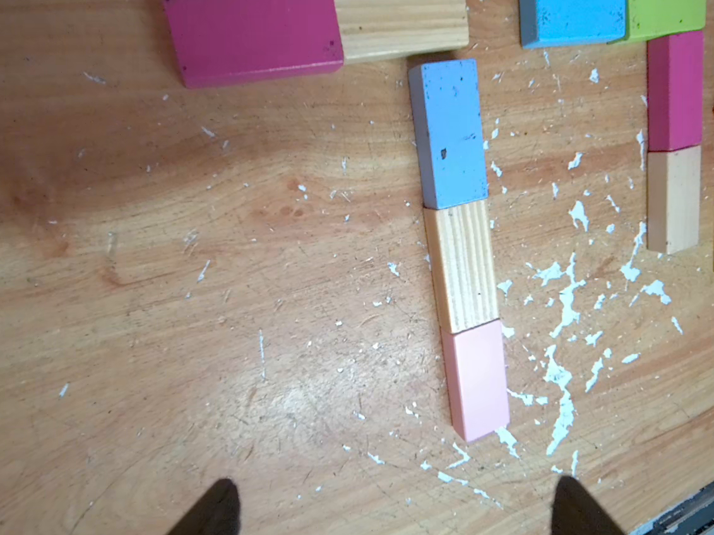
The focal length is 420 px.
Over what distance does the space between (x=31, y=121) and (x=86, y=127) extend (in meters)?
0.016

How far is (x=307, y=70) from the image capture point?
0.169 metres

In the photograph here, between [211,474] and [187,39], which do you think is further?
[211,474]

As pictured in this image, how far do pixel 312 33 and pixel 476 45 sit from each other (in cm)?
8.5

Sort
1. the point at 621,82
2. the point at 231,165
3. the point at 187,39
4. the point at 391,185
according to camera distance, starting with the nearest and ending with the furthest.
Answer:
the point at 187,39 → the point at 231,165 → the point at 391,185 → the point at 621,82

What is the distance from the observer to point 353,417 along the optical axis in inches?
8.55

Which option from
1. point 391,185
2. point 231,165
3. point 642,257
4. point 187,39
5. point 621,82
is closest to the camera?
point 187,39

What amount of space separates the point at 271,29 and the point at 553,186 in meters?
0.163

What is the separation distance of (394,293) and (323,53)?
106 mm

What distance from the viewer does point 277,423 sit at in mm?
206

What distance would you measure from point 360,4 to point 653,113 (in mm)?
189

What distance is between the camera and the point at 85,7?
0.154m

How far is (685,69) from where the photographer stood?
0.740 ft

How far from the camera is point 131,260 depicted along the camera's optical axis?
17.4cm

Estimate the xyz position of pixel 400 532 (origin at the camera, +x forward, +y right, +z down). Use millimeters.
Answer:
(240, 26, 140)

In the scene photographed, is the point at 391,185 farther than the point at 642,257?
No

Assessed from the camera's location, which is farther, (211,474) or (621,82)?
(621,82)

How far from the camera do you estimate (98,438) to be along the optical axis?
0.184m

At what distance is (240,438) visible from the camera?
20.2 cm

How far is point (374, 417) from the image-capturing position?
22.1 centimetres

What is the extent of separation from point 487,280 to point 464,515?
141 mm

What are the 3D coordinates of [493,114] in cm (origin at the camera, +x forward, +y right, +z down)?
(21.0, 7.0, -7.3)

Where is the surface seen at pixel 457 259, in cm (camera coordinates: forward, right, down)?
(20.3, 5.0, -0.4)
